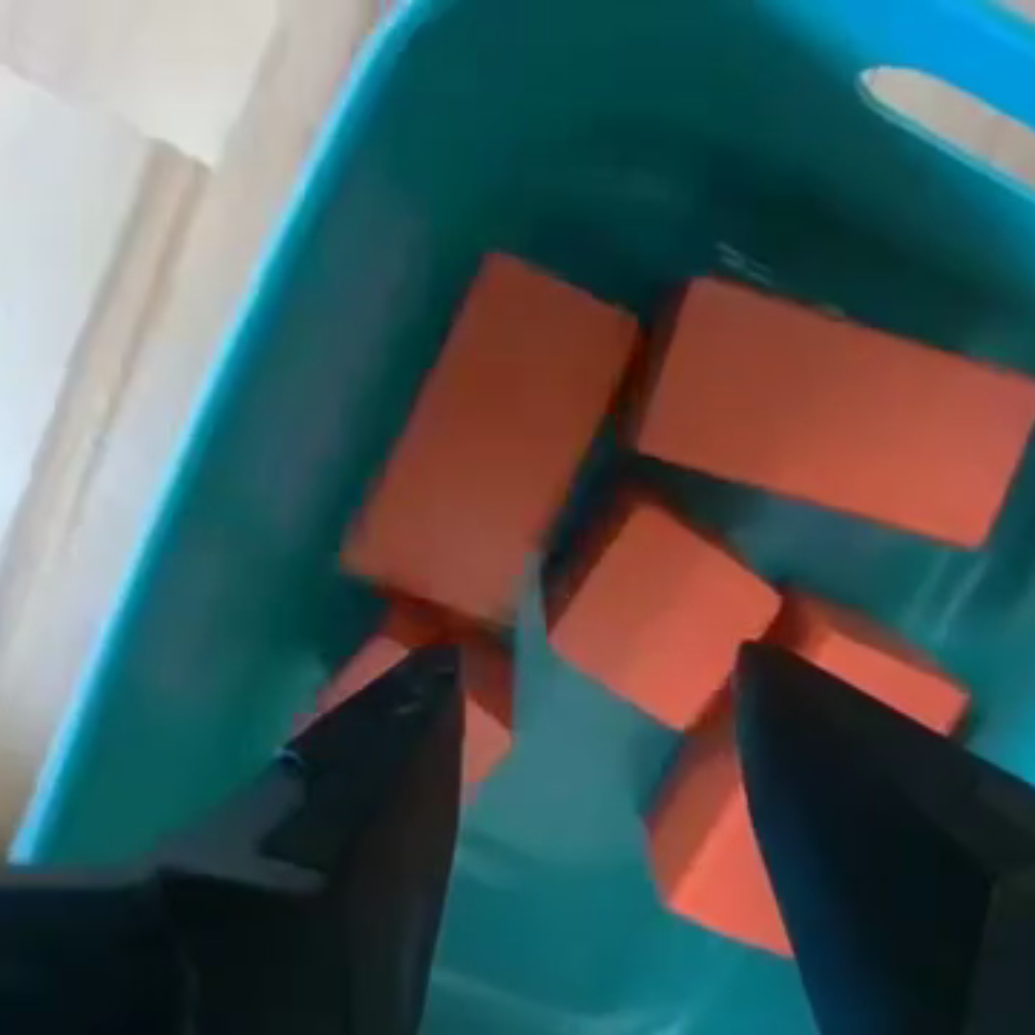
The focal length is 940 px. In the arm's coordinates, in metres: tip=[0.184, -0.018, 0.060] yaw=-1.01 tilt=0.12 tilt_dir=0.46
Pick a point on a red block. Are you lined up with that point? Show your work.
Red block: pixel (659, 605)
Where the gripper would land: (585, 563)
Gap right in the picture ≈ 0.013 m
Gap up in the picture ≈ -0.007 m
Picture right, in the arm's axes = (cos(yaw), sin(yaw)) = (cos(-1.01), sin(-1.01)) = (0.532, -0.847)
Picture up, in the arm's axes = (-sin(yaw), cos(yaw)) = (0.847, 0.532)
Move = gap right × picture right + gap up × picture up = 0.013 × (0.532, -0.847) + (-0.007) × (0.847, 0.532) = (0.001, -0.015) m
Goal = tip + move = (0.184, -0.018) + (0.001, -0.015) = (0.185, -0.033) m
Length of the move = √(0.001² + (-0.015)²) = 0.015 m
Lined up (within 0.02 m)? 0.015 < 0.02, so yes
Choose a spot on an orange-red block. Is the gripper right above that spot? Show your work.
Orange-red block: pixel (705, 849)
Where the gripper would land: (585, 563)
Gap right in the picture ≈ 0.022 m
Gap up in the picture ≈ -0.053 m
Picture right, in the arm's axes = (cos(yaw), sin(yaw)) = (cos(-1.01), sin(-1.01)) = (0.532, -0.847)
Picture up, in the arm's axes = (-sin(yaw), cos(yaw)) = (0.847, 0.532)
Move = gap right × picture right + gap up × picture up = 0.022 × (0.532, -0.847) + (-0.053) × (0.847, 0.532) = (-0.033, -0.047) m
Goal = tip + move = (0.184, -0.018) + (-0.033, -0.047) = (0.151, -0.065) m
Length of the move = √((-0.033)² + (-0.047)²) = 0.057 m
Lined up (within 0.02 m)? 0.057 ≥ 0.02, so no
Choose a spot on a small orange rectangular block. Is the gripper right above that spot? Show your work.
Small orange rectangular block: pixel (815, 406)
Where the gripper would land: (585, 563)
Gap right in the picture ≈ 0.036 m
Gap up in the picture ≈ 0.028 m
Picture right, in the arm's axes = (cos(yaw), sin(yaw)) = (cos(-1.01), sin(-1.01)) = (0.532, -0.847)
Picture up, in the arm's axes = (-sin(yaw), cos(yaw)) = (0.847, 0.532)
Move = gap right × picture right + gap up × picture up = 0.036 × (0.532, -0.847) + 0.028 × (0.847, 0.532) = (0.043, -0.016) m
Goal = tip + move = (0.184, -0.018) + (0.043, -0.016) = (0.227, -0.034) m
Length of the move = √(0.043² + (-0.016)²) = 0.046 m
Lined up (within 0.02 m)? 0.046 ≥ 0.02, so no
